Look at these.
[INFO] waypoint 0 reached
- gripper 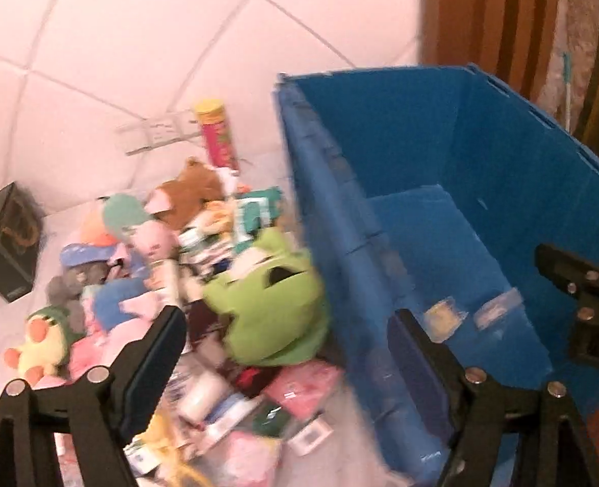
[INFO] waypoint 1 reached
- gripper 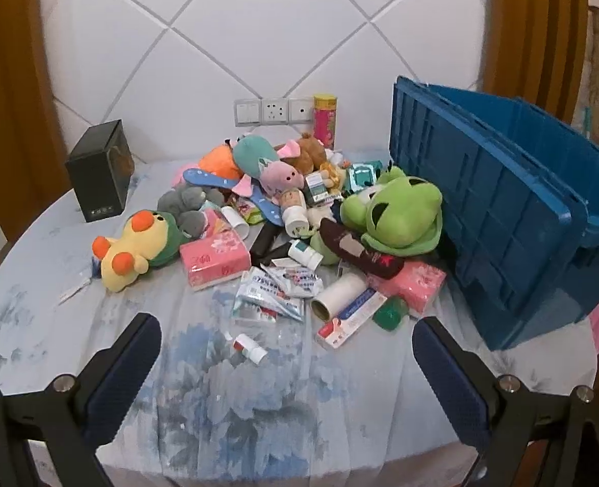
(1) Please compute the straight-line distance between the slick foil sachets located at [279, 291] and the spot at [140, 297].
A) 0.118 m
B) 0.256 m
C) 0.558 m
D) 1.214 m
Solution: B
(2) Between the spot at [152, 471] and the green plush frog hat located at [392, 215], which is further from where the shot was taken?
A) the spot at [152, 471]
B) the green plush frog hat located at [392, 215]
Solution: B
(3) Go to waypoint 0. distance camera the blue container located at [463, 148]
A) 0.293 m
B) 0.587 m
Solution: B
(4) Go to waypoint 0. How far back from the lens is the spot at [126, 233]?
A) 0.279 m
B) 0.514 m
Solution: B
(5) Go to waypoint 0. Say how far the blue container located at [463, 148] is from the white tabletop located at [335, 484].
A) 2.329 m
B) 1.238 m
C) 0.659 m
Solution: C
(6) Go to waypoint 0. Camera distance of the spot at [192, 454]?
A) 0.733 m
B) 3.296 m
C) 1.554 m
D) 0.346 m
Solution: D
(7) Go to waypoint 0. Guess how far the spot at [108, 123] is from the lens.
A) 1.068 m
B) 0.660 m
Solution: B
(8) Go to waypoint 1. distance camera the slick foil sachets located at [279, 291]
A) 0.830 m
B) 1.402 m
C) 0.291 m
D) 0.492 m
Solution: D
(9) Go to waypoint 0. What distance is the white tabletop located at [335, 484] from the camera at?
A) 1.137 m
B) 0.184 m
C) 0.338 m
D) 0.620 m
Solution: C
